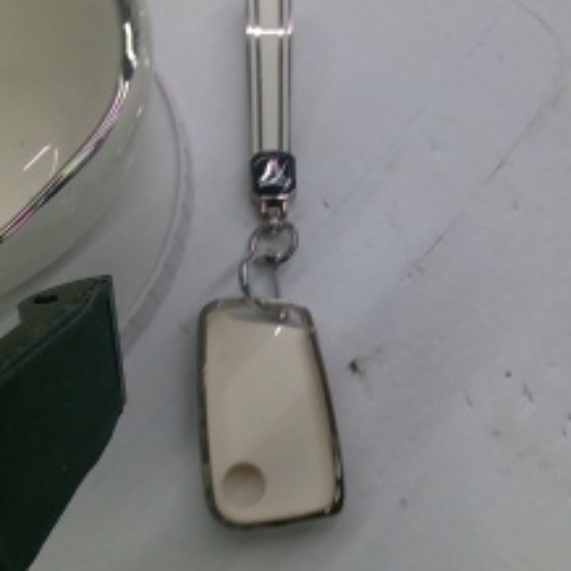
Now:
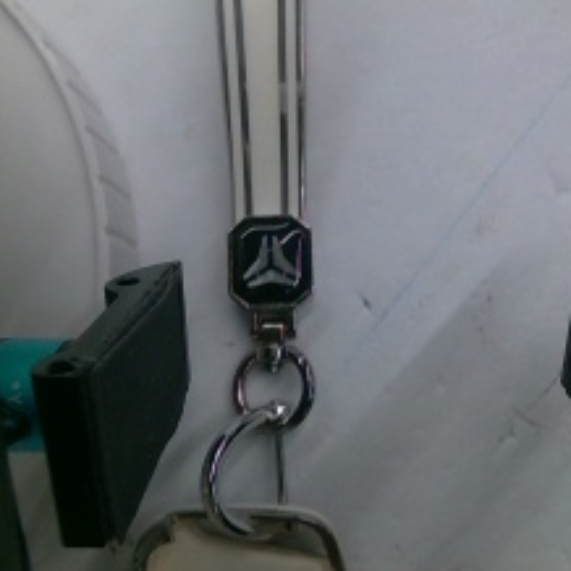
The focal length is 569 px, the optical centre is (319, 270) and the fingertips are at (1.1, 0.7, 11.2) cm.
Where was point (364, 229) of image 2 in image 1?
[325, 164]
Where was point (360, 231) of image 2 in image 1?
[322, 166]
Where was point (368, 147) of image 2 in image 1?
[327, 122]
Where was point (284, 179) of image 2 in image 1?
[280, 135]
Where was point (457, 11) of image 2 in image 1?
[376, 54]
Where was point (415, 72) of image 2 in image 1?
[353, 84]
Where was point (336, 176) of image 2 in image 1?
[309, 136]
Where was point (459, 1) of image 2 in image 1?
[377, 49]
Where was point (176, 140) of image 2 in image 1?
[216, 114]
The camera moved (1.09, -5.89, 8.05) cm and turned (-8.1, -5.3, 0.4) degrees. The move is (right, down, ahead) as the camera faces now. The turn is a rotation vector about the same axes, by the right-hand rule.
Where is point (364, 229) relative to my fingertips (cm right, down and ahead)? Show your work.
In image 1: (325, 164)
Lens distortion: small
Corrected for the turn = (325, 164) rotated by (8.1, 5.3, -0.4) degrees = (378, 77)
Disparity in y = 77 - 229 = -152 px
Pixels from centre = 77 - 270 = -193 px
Depth = (focal length * move down - pixels from centre * move ahead) / disparity = (569 * (-5.89) - (-193) * 8.05) / (-152) = (-3351.41 - (-1553.65)) / (-152) = -1797.76 / (-152) = 11.8 cm
Right of the camera = (x - centre x) * depth / focal length = (364 - 319) * 11.8 / 569 = 0.9 cm
Down from the camera = (y - centre y) * depth / focal length = (229 - 270) * 11.8 / 569 = -0.9 cm
Offset = (right, down, depth) - fingertips = (0.9, -0.9, 11.8) - (1.1, 0.7, 11.2) = (-0.2, -1.6, 0.6) cm
Between the fingers? maybe
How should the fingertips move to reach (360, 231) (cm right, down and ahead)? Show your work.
In image 1: (322, 166)
Lens distortion: small
Corrected for the turn = (322, 166) rotated by (8.1, 5.3, -0.4) degrees = (375, 79)
Disparity in y = 79 - 231 = -152 px
Pixels from centre = 79 - 270 = -191 px
Depth = (focal length * move down - pixels from centre * move ahead) / disparity = (569 * (-5.89) - (-191) * 8.05) / (-152) = (-3351.41 - (-1537.55)) / (-152) = -1813.86 / (-152) = 11.9 cm
Right of the camera = (x - centre x) * depth / focal length = (360 - 319) * 11.9 / 569 = 0.9 cm
Down from the camera = (y - centre y) * depth / focal length = (231 - 270) * 11.9 / 569 = -0.8 cm
Offset = (right, down, depth) - fingertips = (0.9, -0.8, 11.9) - (1.1, 0.7, 11.2) = (-0.2, -1.5, 0.7) cm
Between the fingers? maybe
